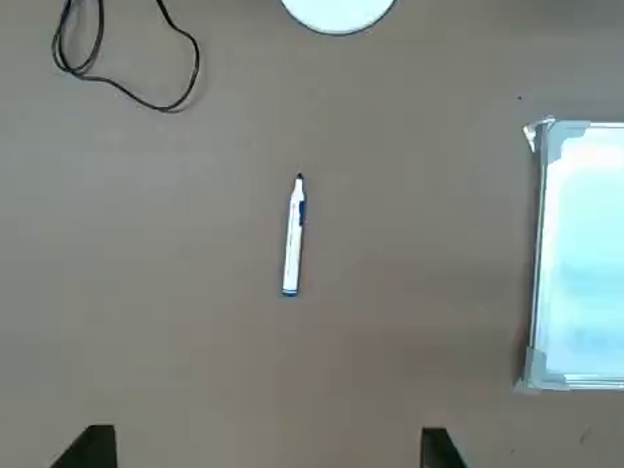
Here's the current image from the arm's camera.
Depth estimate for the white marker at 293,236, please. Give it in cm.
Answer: It's 58 centimetres away.
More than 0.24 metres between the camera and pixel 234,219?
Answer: Yes
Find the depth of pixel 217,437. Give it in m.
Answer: Maybe 0.59 metres.
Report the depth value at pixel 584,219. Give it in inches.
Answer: Somewhere near 23 inches.
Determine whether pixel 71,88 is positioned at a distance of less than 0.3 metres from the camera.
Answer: No
